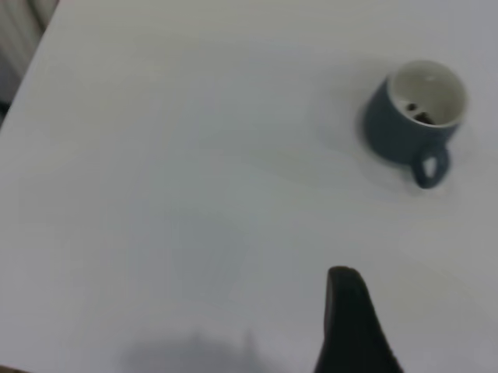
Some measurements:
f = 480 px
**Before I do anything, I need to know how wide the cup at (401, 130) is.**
I'd estimate 8.5 cm.

